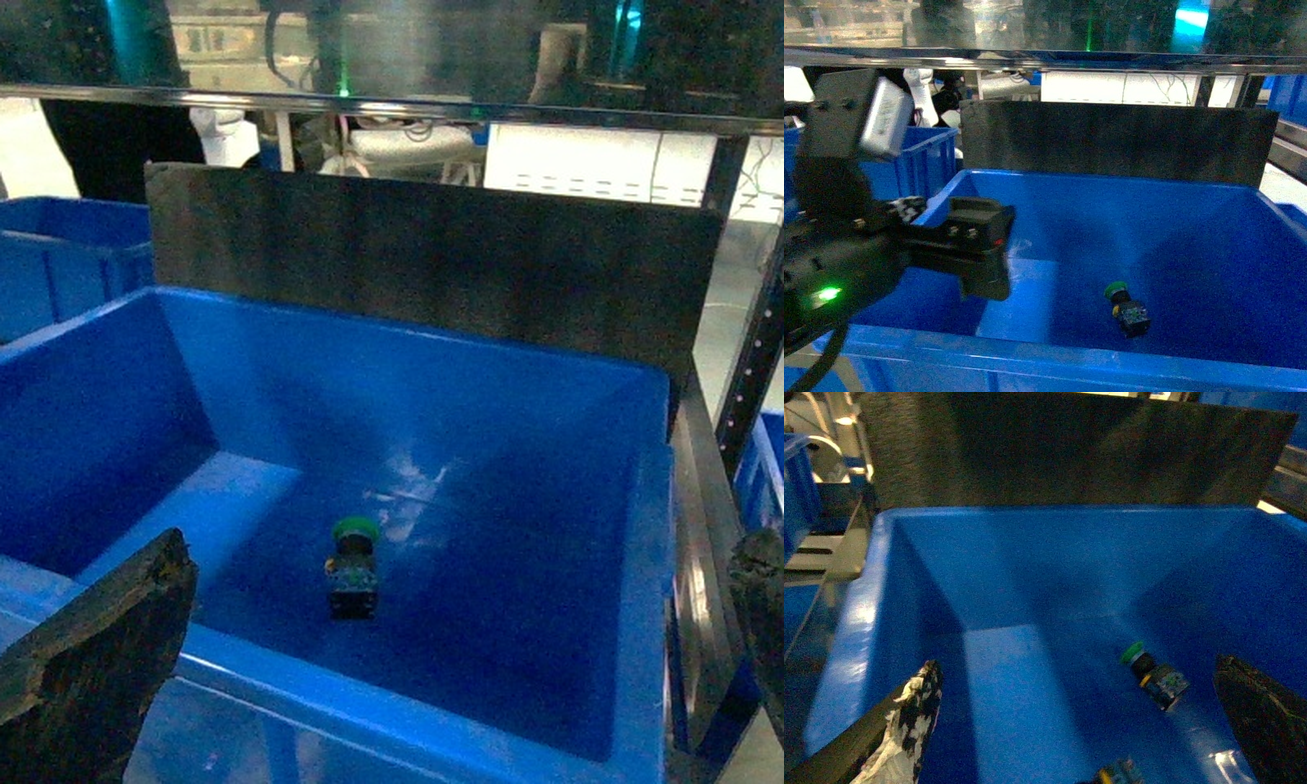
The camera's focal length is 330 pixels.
Q: the move, not forward, that aims the claw at the green button located at column 1153, row 675? (Unit: m) Leave out the unit. Count right and down as positive.
A: 0.104, 0.194
Q: The green button located at column 1153, row 675 is how far from the camera? (Unit: m) Leave out the unit.
A: 0.368
